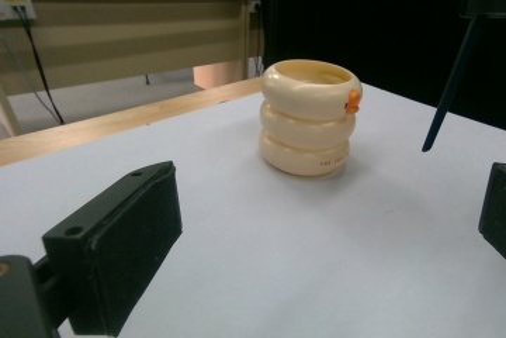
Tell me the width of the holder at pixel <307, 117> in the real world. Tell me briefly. Something like 9.6 cm.
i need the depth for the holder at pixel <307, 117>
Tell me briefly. The holder at pixel <307, 117> sits about 28.5 cm away.
